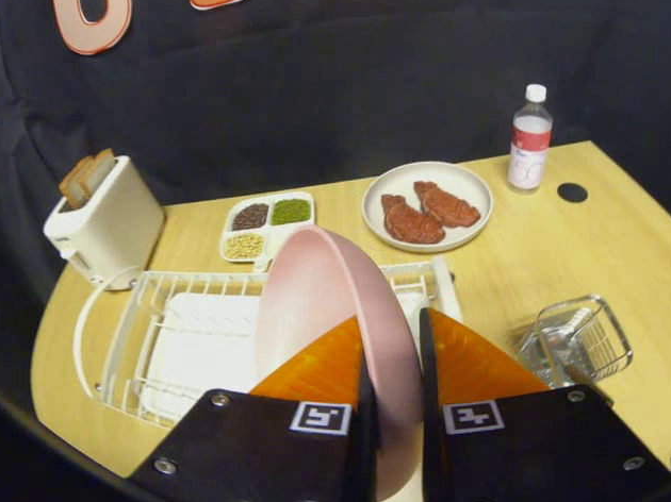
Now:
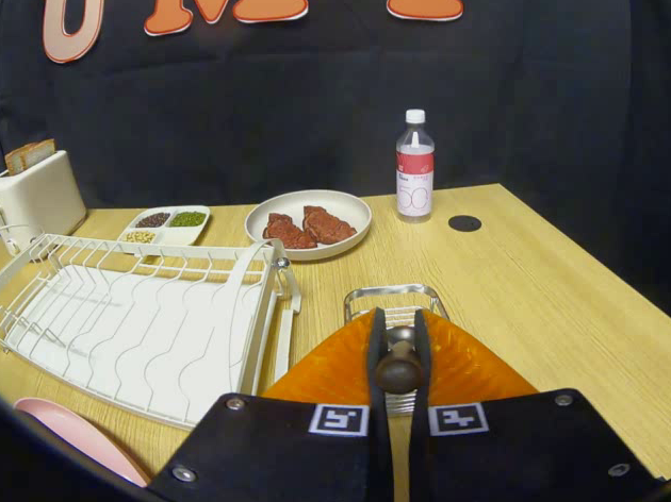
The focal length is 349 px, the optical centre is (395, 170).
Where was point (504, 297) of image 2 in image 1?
[621, 278]
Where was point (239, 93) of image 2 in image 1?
[323, 63]
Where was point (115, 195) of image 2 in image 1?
[187, 181]
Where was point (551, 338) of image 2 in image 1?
[657, 317]
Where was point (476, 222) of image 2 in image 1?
[582, 191]
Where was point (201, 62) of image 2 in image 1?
[269, 32]
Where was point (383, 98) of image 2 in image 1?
[481, 59]
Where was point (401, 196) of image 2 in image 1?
[514, 169]
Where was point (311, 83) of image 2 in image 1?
[405, 48]
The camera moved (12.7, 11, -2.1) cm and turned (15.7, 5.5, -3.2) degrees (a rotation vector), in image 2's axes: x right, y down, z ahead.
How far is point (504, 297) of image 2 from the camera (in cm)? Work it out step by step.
Same point in image 1: (621, 278)
Lens distortion: too large to triangulate
Depth by eye ≈ 34.9 cm
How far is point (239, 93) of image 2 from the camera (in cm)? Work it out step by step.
Same point in image 1: (323, 63)
Lens distortion: too large to triangulate
Depth by eye ≈ 60.5 cm
